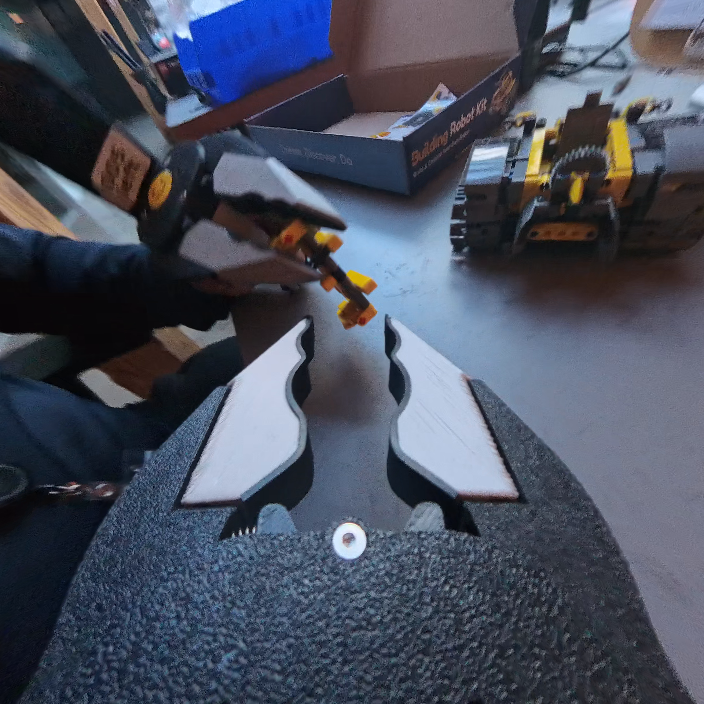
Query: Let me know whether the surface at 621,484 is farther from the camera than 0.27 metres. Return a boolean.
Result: false
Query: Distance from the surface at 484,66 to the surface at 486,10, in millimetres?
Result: about 53 millimetres
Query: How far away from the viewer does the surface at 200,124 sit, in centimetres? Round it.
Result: about 54 centimetres
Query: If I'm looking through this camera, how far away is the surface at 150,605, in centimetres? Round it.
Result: about 4 centimetres
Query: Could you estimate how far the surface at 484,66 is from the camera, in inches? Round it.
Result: about 15 inches
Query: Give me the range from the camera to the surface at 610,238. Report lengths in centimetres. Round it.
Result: about 18 centimetres
